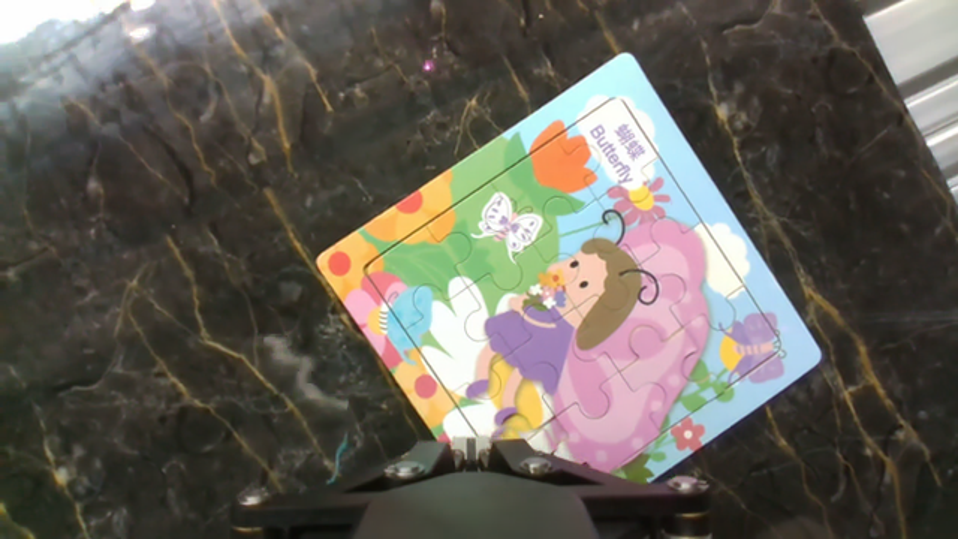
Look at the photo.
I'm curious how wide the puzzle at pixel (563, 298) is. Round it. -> Approximately 0.15 m.
